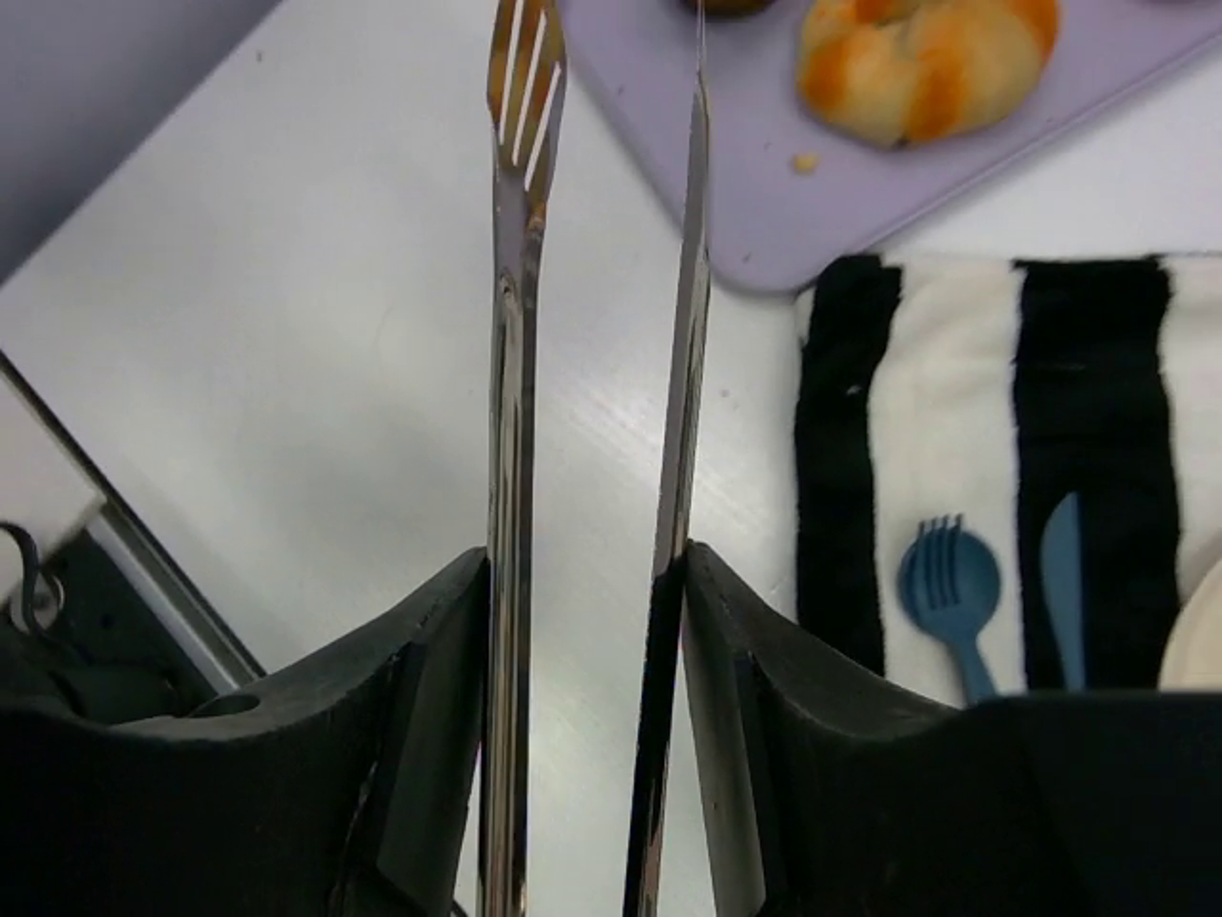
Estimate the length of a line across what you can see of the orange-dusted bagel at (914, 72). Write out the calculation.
Physical size ≈ 10.1 cm
Opposite edges: (797, 72), (1041, 72)
Size in the image = 1041 - 797 = 244 px
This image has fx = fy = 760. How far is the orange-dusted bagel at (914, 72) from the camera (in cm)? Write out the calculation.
Depth = focal length · physical size / size in the image = 760 · 10.1 / 244 = 31.5 cm
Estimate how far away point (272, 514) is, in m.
0.363
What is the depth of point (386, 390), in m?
0.366
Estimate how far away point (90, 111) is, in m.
0.429
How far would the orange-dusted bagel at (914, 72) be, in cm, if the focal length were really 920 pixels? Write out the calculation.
Depth = focal length · physical size / size in the image = 920 · 10.1 / 244 = 38.1 cm
